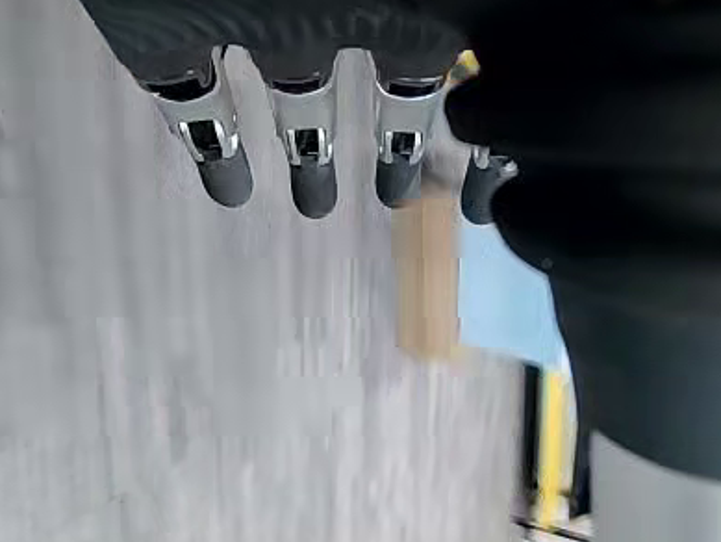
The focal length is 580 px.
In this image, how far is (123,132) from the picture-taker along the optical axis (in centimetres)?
69.4

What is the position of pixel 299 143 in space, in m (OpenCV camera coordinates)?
(-0.018, -0.036, 0.171)

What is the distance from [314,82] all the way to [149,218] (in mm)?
645

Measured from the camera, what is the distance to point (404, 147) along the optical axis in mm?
176

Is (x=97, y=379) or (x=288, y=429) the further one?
(x=288, y=429)

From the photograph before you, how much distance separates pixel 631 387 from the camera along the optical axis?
0.208ft

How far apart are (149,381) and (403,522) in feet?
3.213

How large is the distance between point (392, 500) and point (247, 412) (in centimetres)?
65.0

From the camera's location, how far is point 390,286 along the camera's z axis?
4.373 ft

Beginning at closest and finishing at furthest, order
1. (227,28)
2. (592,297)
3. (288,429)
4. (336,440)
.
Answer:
(592,297) → (227,28) → (288,429) → (336,440)

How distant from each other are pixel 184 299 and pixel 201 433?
0.681ft

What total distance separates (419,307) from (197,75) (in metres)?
1.260

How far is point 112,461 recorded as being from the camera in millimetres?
711

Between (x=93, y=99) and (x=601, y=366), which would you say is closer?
(x=601, y=366)

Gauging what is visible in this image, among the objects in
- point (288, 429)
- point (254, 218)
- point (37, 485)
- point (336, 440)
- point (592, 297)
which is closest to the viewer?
point (592, 297)

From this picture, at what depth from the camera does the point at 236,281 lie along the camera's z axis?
887 millimetres

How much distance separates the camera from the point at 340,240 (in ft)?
3.702

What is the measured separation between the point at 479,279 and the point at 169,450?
2.492ft

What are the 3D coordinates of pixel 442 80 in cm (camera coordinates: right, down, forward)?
(1.9, -4.5, 14.4)

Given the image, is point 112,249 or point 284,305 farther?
point 284,305

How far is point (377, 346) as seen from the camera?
130.0cm

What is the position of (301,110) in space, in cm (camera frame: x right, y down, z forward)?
(-1.6, -4.2, 15.6)

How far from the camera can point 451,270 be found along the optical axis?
1.308m
